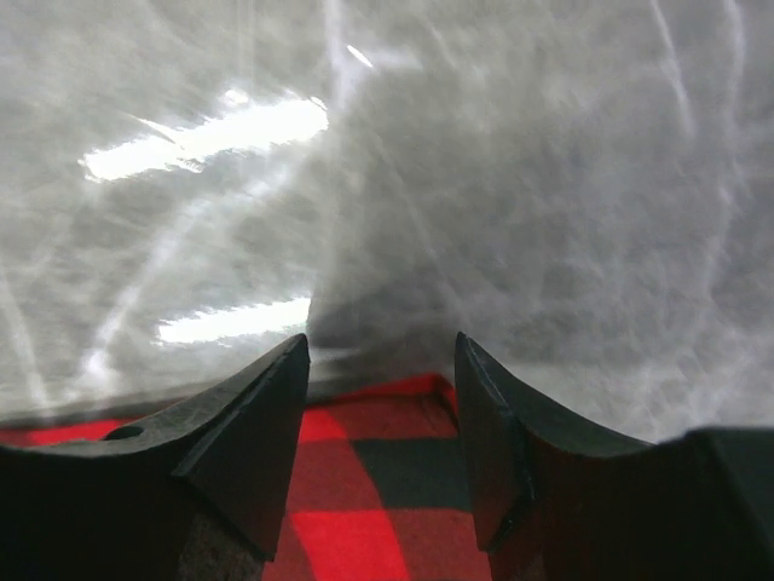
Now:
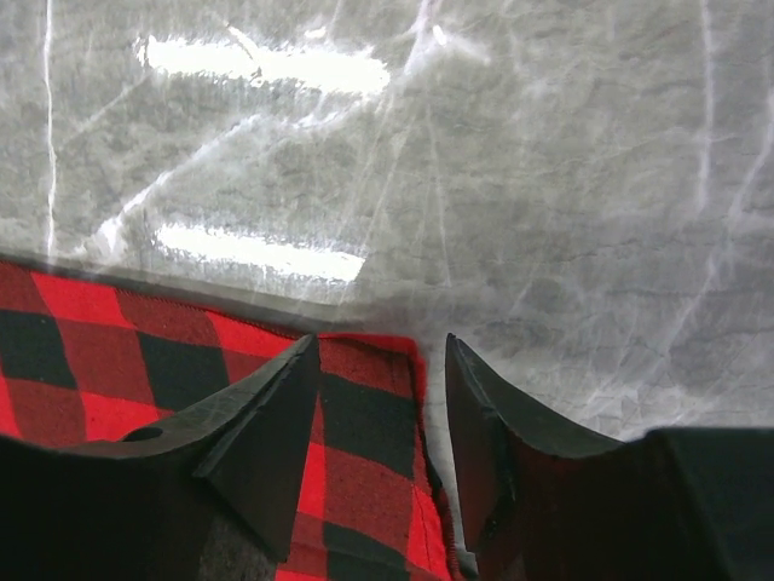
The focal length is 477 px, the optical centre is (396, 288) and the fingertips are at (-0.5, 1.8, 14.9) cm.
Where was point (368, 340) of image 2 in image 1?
[393, 389]
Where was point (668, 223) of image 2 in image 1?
[664, 166]
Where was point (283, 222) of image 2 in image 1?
[268, 298]
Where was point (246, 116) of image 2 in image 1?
[196, 207]
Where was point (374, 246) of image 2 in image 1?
[366, 290]
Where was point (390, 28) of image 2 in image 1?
[306, 66]
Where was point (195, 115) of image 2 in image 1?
[143, 223]
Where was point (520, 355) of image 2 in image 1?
[557, 351]
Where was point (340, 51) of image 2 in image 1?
[262, 105]
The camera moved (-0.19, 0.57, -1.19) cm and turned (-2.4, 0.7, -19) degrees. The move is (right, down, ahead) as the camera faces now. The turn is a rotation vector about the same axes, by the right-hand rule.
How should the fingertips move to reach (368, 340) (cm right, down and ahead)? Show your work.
Match in image 1: (393, 389)
Lens distortion: small
Without the rotation = (393, 389) rotated by (2.4, -0.7, 19) degrees = (358, 361)
Parallax in y = 361 - 340 = 21 px
Pixels from centre = 361 - 288 = 73 px
Depth = (focal length × move down - pixels from centre × move ahead) / parallax = (477 × 0.57 - 73 × (-1.19)) / 21 = (271.89 - (-86.87)) / 21 = 358.76 / 21 = 17.1 cm
Right of the camera = (x - centre x) × depth / focal length = (368 - 396) × 17.1 / 477 = -1.0 cm
Down from the camera = (y - centre y) × depth / focal length = (340 - 288) × 17.1 / 477 = 1.9 cm
Offset = (right, down, depth) - fingertips = (-1.0, 1.9, 17.1) - (-0.5, 1.8, 14.9) = (-0.5, 0.1, 2.2) cm
Between the fingers? maybe
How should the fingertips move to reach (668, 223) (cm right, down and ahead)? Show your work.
Match in image 1: (664, 166)
Lens distortion: small
Without the rotation = (664, 166) rotated by (2.4, -0.7, 19) degrees = (687, 239)
Parallax in x = 687 - 668 = 19 px
Pixels from centre = 687 - 396 = 291 px
Depth = (focal length × move right - pixels from centre × move ahead) / parallax = (477 × (-0.19) - 291 × (-1.19)) / 19 = (-90.63 - (-346.29)) / 19 = 255.66 / 19 = 13.5 cm
Right of the camera = (x - centre x) × depth / focal length = (668 - 396) × 13.5 / 477 = 7.7 cm
Down from the camera = (y - centre y) × depth / focal length = (223 - 288) × 13.5 / 477 = -1.8 cm
Offset = (right, down, depth) - fingertips = (7.7, -1.8, 13.5) - (-0.5, 1.8, 14.9) = (8.2, -3.6, -1.4) cm
Between the fingers? no
